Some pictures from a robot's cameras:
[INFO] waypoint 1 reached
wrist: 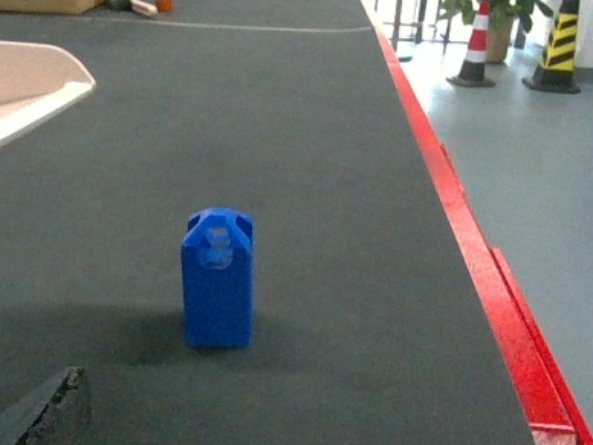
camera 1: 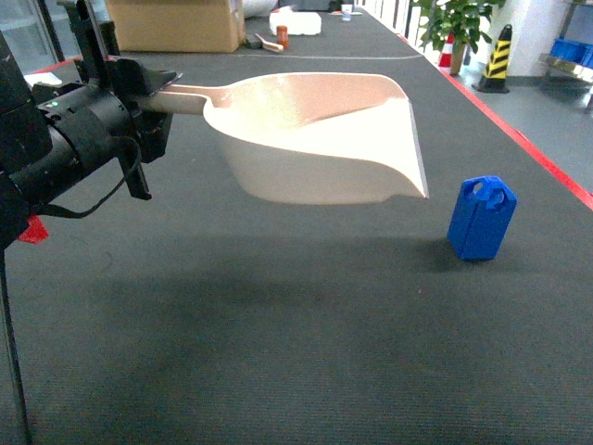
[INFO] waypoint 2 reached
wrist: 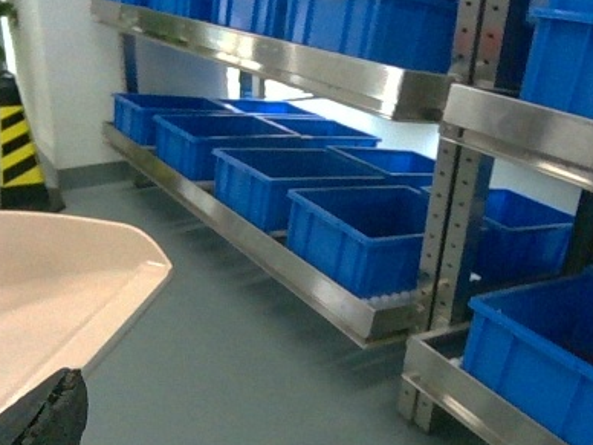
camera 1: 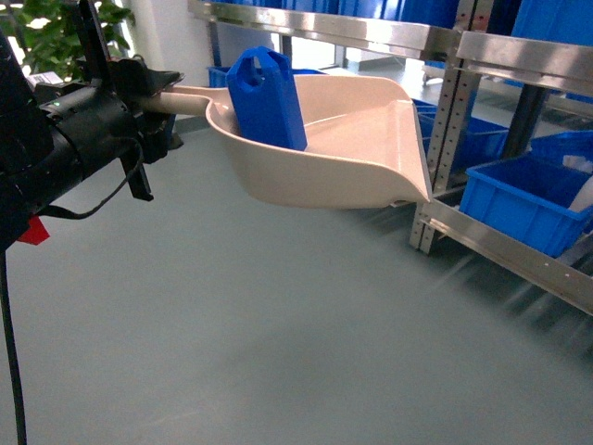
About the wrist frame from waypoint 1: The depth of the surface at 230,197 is 64.8 cm.
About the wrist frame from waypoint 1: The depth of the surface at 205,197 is 64.5 cm.
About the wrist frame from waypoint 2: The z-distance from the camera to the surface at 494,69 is 119.0 cm.
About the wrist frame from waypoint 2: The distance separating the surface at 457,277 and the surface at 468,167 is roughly 26.0 cm.
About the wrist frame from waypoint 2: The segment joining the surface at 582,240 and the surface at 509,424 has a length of 78.5 cm.
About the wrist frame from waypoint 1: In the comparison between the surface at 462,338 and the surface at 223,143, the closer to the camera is the surface at 462,338.
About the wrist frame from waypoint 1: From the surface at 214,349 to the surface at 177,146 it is 41.2 cm.
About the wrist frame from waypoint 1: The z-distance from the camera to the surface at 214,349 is 42.1 cm.
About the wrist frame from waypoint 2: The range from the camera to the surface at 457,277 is 138.2 cm.
